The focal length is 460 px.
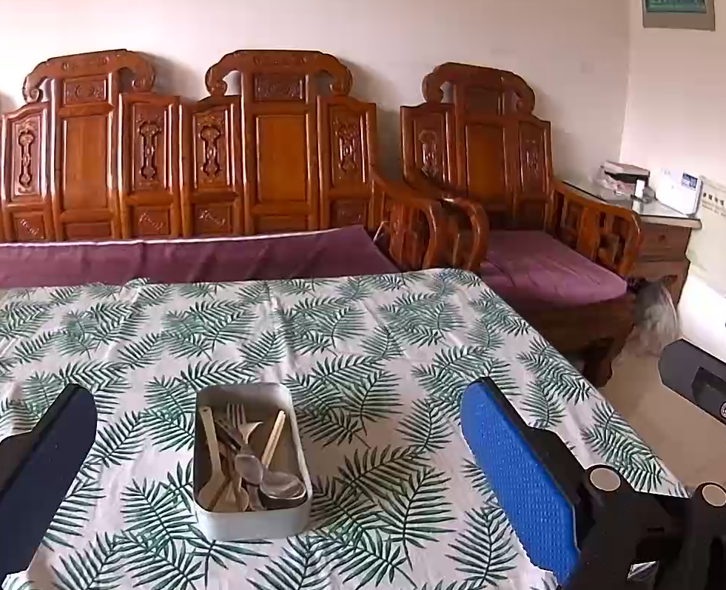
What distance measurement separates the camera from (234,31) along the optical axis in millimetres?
1367

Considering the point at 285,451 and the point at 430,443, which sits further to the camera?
the point at 430,443

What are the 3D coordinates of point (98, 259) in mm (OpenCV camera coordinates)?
(-820, -102, 1245)

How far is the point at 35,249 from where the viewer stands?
1251mm

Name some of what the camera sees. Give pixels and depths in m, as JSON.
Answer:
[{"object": "metal tin", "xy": [253, 520], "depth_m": 0.405}, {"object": "leaf-print tablecloth", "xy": [355, 346], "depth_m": 0.787}]

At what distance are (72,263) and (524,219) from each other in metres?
1.715

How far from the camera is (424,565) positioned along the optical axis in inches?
16.50

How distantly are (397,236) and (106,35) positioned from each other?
1.247 metres

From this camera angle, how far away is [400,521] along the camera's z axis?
18.57 inches

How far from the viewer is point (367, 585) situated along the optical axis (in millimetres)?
392

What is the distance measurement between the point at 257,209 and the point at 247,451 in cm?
116.6

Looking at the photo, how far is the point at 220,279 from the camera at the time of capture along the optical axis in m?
1.190

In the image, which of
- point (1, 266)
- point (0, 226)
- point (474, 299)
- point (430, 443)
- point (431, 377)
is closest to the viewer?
point (430, 443)

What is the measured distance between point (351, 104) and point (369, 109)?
0.227ft

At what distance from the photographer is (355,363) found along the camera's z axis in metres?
0.738

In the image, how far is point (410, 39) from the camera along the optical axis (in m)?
1.544

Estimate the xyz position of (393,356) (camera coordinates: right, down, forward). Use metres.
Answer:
(0.053, 0.104, 0.770)

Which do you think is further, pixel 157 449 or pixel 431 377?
pixel 431 377
